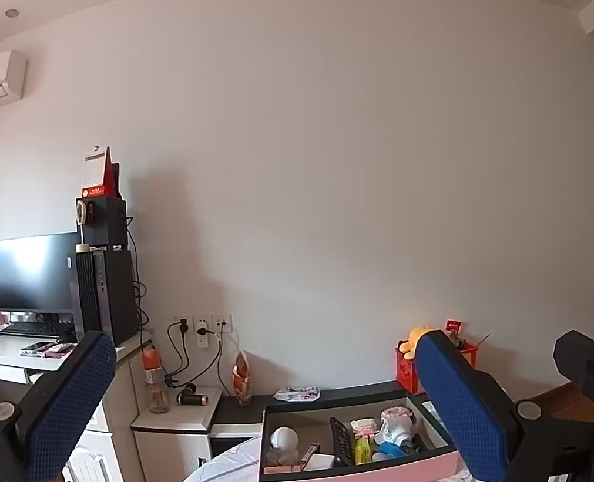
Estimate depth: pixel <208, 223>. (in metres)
1.57 meters
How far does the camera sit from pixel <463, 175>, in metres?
1.66 meters
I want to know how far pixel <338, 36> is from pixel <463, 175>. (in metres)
0.95 meters
